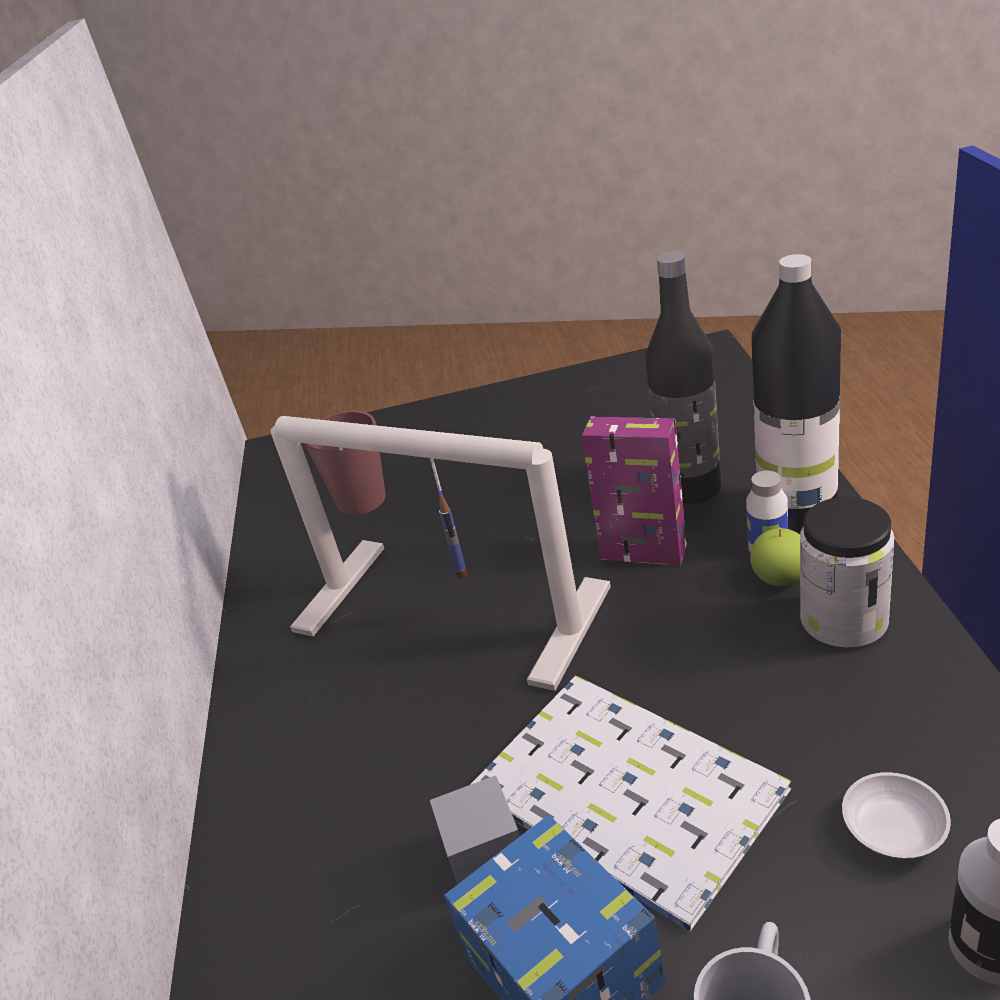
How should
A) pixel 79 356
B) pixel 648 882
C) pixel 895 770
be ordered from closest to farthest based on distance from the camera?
pixel 648 882 < pixel 895 770 < pixel 79 356

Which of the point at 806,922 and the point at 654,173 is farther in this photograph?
the point at 654,173

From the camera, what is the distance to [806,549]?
0.93 m

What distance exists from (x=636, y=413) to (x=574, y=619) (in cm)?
44.9

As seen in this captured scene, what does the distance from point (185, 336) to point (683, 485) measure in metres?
0.68

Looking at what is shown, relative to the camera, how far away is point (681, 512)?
109.9 cm

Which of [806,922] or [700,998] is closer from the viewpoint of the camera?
[700,998]

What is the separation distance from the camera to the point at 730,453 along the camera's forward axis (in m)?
1.27

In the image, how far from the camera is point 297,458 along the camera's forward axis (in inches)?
41.92

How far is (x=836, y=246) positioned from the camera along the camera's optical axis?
10.430 feet

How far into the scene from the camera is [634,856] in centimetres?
81.6

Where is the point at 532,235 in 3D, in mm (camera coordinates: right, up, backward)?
(113, 920, -3461)

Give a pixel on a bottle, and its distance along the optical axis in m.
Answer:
(684, 382), 1.100 m

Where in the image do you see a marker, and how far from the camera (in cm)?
(452, 538), 103.5 cm

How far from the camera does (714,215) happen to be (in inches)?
127.27

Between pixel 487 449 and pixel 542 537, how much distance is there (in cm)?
10.5

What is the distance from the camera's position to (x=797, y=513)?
3.597 feet

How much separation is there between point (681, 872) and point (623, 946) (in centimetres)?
13.5

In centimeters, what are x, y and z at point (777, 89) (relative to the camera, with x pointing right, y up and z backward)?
(82.3, 121.7, -294.9)
